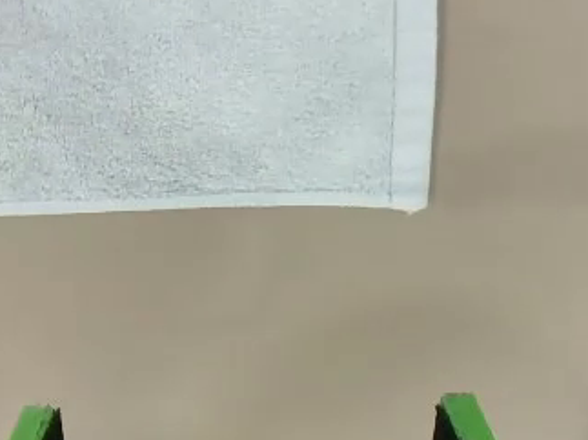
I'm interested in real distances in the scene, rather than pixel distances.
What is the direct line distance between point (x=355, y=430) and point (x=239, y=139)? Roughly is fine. 159 millimetres
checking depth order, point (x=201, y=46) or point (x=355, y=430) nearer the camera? Point (x=201, y=46)
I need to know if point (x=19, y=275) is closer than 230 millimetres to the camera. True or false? False
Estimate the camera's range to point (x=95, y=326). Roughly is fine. 304 millimetres
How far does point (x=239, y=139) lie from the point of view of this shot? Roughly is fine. 271 millimetres
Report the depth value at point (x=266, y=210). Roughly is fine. 282 millimetres
